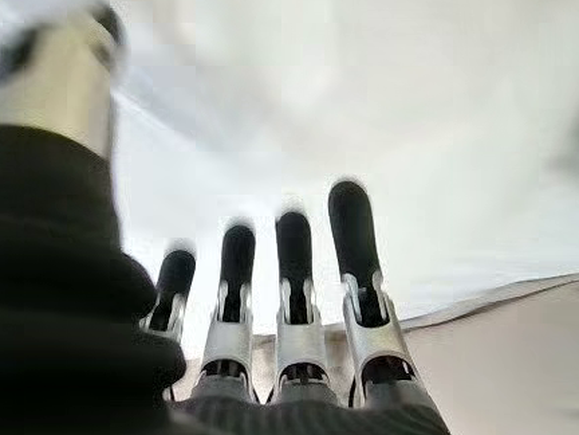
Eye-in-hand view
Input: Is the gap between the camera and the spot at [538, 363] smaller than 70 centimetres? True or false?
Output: True
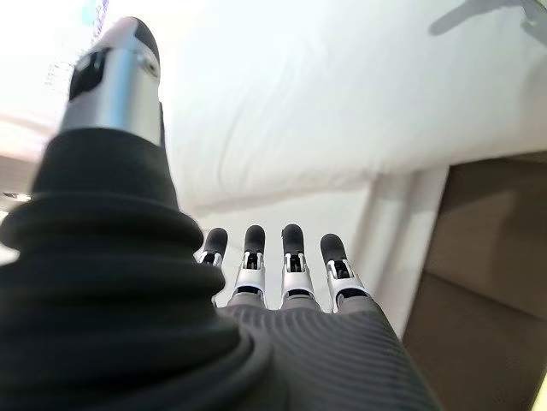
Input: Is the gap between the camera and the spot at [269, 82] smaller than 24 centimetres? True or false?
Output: False
